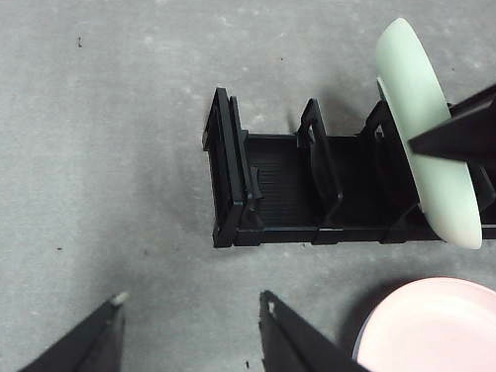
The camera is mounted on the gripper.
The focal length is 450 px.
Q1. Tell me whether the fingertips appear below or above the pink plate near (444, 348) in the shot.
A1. above

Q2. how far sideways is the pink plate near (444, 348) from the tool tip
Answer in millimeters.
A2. right 211

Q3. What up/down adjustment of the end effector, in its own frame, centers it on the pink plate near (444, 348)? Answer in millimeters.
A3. down 182

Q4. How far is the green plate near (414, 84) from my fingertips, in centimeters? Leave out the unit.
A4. 25.6

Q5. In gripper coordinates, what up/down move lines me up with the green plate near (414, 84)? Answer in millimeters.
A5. up 37

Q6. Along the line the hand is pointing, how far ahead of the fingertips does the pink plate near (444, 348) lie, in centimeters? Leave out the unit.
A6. 20.9

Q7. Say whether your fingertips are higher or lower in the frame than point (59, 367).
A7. higher

